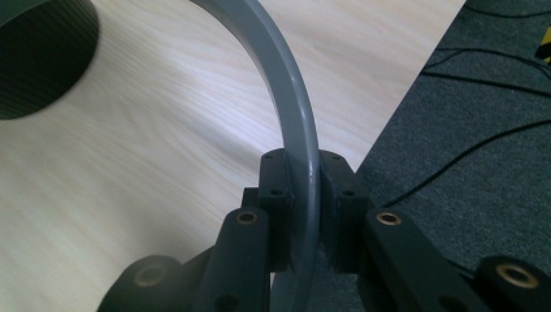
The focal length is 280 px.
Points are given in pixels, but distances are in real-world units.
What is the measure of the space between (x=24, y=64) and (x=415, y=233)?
36.9 centimetres

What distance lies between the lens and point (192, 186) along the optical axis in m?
0.28

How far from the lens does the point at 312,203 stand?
91 mm

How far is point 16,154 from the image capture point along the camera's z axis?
1.017 ft

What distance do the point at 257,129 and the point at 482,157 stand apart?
0.94 meters

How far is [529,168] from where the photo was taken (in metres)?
0.90

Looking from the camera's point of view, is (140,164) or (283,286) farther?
(140,164)

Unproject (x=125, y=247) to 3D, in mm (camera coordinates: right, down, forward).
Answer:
(-145, 89, 272)

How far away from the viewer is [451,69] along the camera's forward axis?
1006 millimetres

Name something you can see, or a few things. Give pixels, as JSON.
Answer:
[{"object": "grey ring", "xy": [293, 98]}]

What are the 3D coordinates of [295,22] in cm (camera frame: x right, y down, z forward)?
(2.3, -15.1, 32.0)

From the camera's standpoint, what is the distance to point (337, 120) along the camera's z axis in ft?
0.93

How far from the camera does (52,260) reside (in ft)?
0.90

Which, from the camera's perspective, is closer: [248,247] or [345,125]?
[248,247]

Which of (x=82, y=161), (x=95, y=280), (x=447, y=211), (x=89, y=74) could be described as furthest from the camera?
(x=447, y=211)

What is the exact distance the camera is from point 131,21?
1.127 feet

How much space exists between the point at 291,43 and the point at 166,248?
250mm
